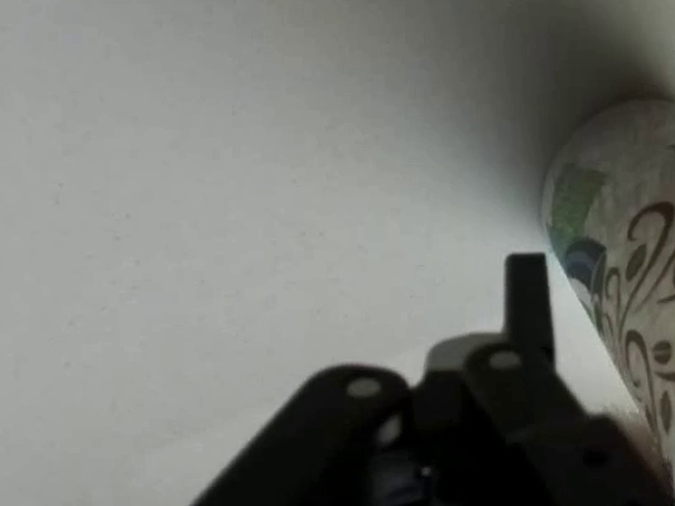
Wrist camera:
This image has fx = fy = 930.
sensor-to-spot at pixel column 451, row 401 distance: 0.124 meters
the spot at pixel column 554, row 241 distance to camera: 0.257 meters
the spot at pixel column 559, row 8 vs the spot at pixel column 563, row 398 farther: The spot at pixel column 559, row 8
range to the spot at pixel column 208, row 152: 0.236 meters
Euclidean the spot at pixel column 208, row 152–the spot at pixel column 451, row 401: 0.129 meters
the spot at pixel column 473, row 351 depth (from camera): 0.128 meters
